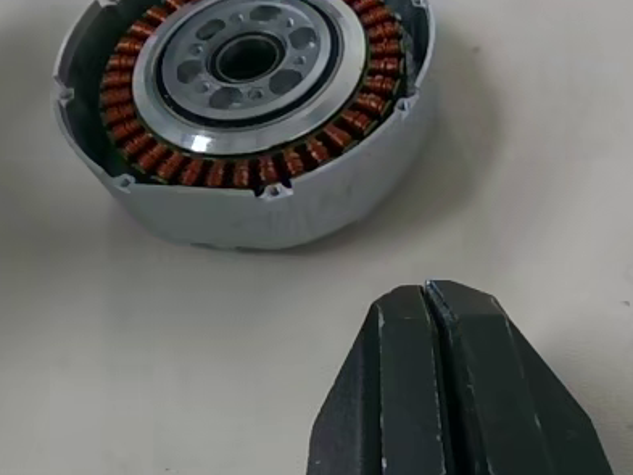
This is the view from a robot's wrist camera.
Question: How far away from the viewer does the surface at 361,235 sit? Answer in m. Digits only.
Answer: 0.159

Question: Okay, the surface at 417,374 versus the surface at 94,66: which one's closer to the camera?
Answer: surface at 417,374

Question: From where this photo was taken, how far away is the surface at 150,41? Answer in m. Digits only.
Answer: 0.171

